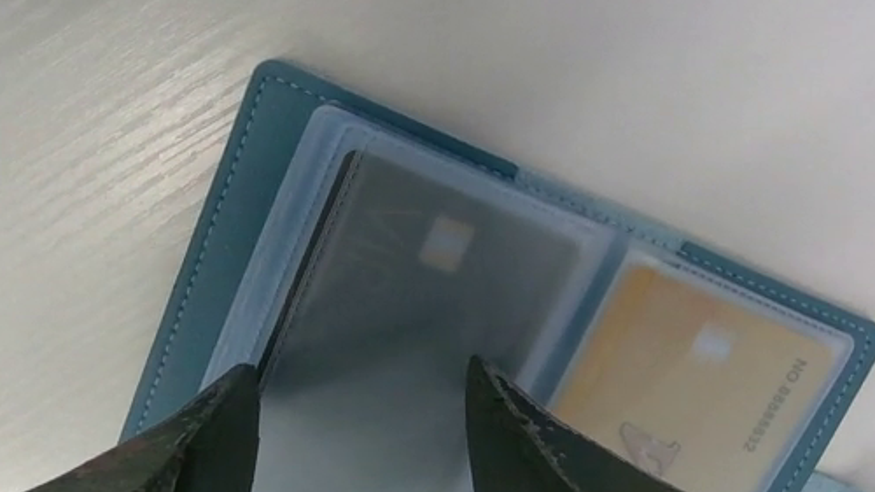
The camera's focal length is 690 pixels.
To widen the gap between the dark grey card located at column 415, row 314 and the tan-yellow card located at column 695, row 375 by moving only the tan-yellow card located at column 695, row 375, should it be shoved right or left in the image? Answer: right
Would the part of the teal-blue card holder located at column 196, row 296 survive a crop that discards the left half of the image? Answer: no
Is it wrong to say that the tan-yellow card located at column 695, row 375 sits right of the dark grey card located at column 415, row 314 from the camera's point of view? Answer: no
